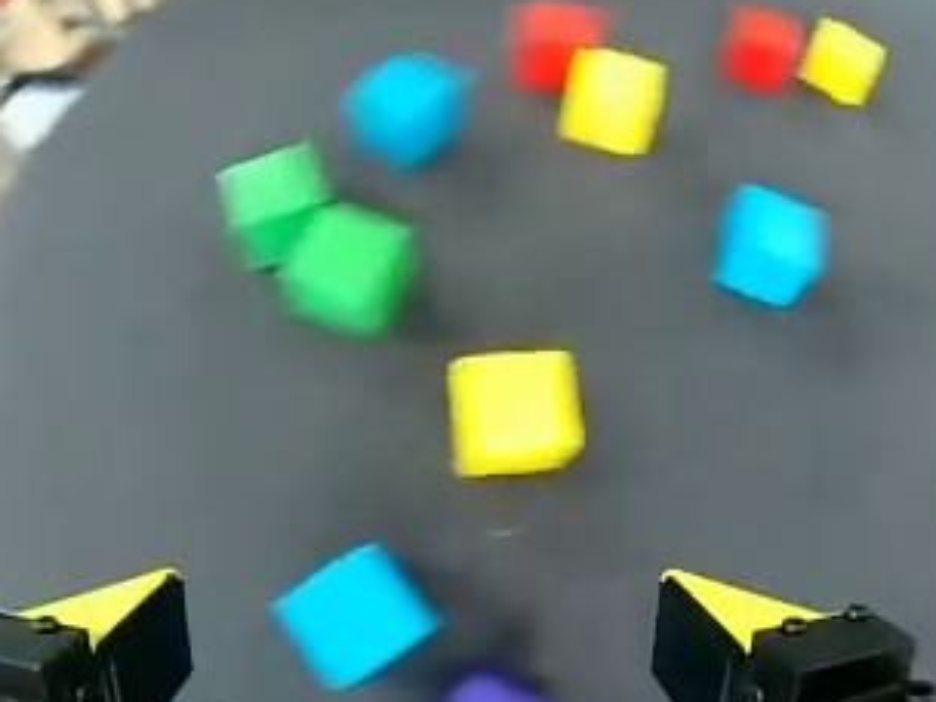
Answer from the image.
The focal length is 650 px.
width of the yellow cube at 518,407?
Just about 3.7 cm.
Please report the distance between the lens and the green cube at 272,192.
I'd estimate 22.2 cm.
Estimate how far from the lens the yellow cube at 518,407 is.
It's roughly 18.8 cm from the lens.
